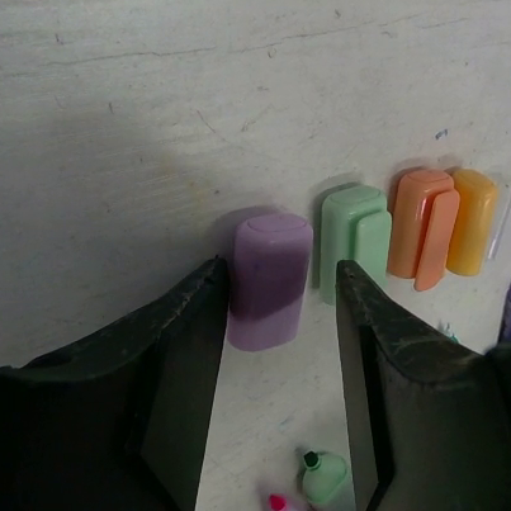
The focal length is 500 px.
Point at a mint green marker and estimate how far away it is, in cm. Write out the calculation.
Location: (355, 221)
Opposite edges: (320, 244), (389, 246)
Apparent size = √((389 - 320)² + (246 - 244)²) = 69 px
Real size ≈ 2.4 cm
Distance from the camera = focal length · real size / apparent size = 500 · 2.4 / 69 = 17.4 cm
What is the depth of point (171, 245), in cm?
13.9
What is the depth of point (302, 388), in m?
0.200
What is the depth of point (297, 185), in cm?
15.8
